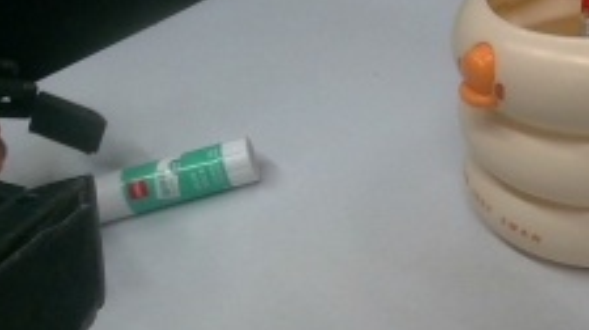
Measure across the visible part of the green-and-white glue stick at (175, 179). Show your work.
Real size ≈ 2.5 cm
Edges: (169, 158), (182, 203)
Size in the image = sqrt((182 - 169)^2 + (203 - 158)^2) = 47 px
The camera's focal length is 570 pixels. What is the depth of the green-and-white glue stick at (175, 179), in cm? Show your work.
Distance from the camera = focal length * real size / size in the image = 570 * 2.5 / 47 = 30.3 cm
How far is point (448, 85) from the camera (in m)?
0.345
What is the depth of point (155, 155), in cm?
36.0
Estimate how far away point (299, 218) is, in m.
0.285
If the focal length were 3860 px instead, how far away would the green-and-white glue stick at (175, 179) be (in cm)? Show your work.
Distance from the camera = focal length * real size / size in the image = 3860 * 2.5 / 47 = 205.3 cm
